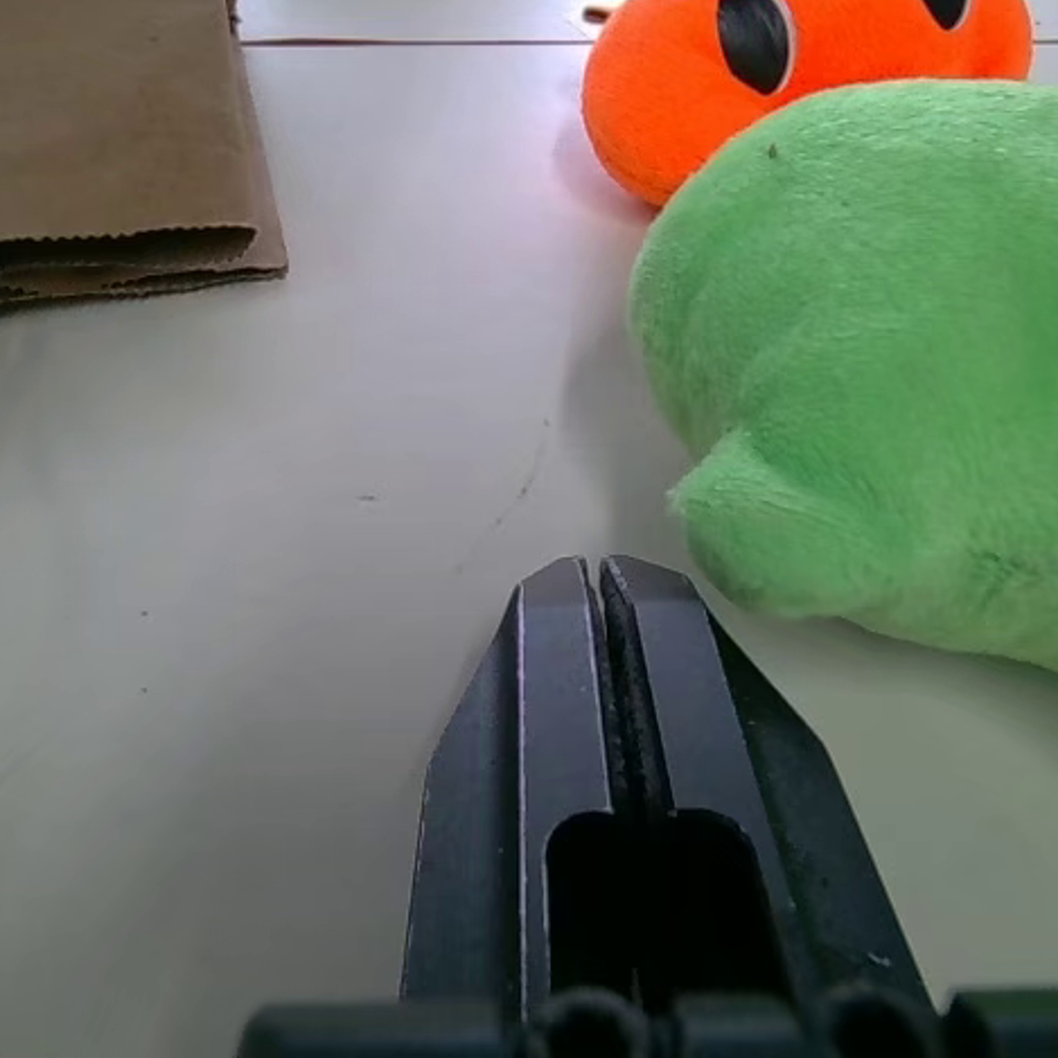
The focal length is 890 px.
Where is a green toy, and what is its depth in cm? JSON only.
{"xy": [950, 382], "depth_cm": 9.1}
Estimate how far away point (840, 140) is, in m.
0.107
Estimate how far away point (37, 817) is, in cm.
9.9
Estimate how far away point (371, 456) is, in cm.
13.6
